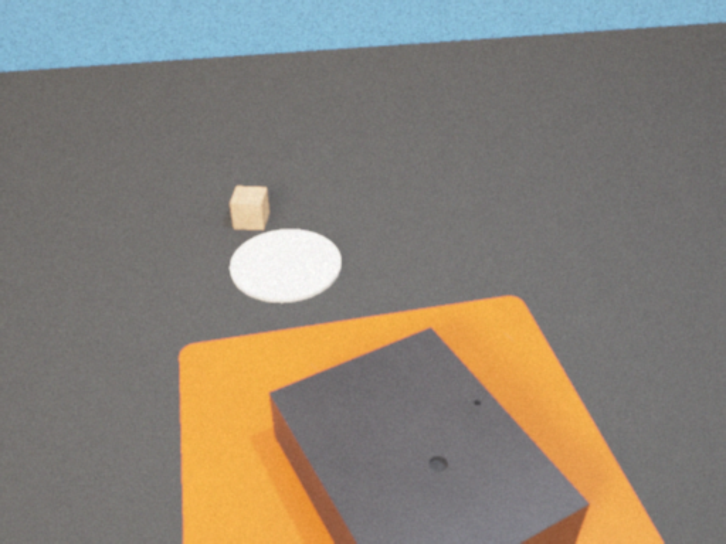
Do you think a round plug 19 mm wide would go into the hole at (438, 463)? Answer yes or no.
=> no
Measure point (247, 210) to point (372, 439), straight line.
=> roughly 325 mm
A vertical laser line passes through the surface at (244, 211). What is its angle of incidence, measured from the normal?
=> roughly 89°
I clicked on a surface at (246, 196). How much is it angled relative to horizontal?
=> roughly 1°
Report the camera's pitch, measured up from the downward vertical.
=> roughly 50°
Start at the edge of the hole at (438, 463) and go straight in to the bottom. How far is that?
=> roughly 4 mm
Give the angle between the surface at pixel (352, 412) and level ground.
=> roughly 0°
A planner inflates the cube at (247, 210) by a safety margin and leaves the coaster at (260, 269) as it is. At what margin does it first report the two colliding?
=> roughly 12 mm
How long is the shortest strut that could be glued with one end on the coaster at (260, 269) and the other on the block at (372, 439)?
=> roughly 128 mm
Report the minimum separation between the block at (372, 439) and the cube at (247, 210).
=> roughly 243 mm
